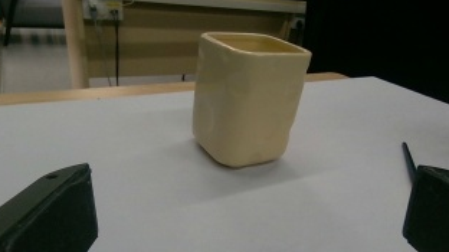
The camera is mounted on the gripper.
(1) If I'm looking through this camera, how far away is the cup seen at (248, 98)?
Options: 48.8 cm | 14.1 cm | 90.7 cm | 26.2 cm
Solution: 26.2 cm
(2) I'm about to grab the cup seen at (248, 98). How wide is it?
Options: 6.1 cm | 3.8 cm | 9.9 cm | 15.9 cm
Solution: 9.9 cm
